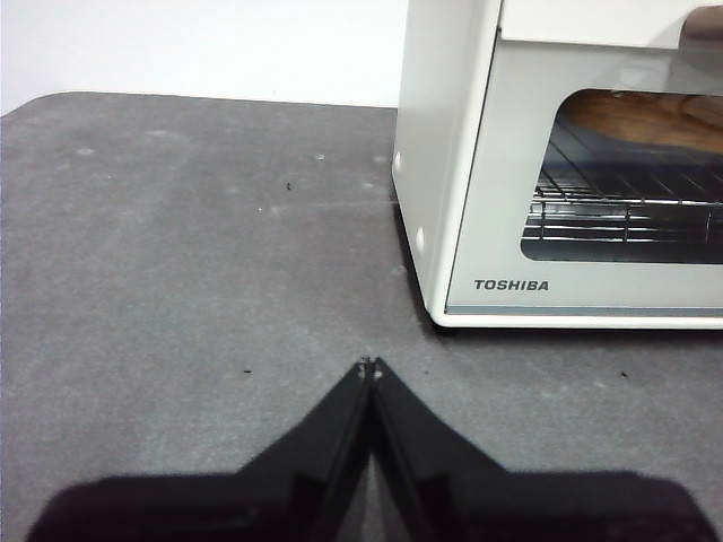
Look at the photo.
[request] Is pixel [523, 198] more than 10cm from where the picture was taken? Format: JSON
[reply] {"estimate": true}
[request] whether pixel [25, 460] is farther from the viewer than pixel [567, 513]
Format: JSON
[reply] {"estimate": true}
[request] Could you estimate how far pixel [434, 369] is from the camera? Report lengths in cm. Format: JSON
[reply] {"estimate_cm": 29.3}
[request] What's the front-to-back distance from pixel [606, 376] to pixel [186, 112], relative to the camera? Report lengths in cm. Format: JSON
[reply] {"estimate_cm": 35.1}
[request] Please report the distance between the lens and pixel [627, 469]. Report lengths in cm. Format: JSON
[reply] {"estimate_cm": 24.7}
